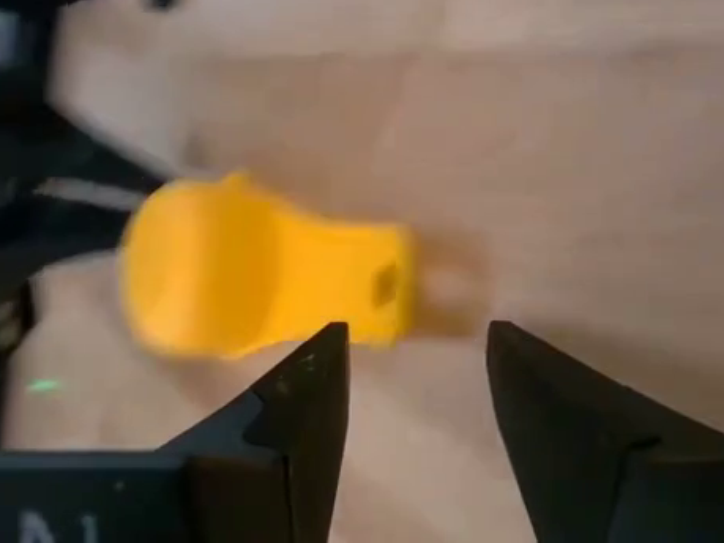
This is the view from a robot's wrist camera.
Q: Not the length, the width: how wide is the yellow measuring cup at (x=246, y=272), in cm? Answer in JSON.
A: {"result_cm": 5.1}
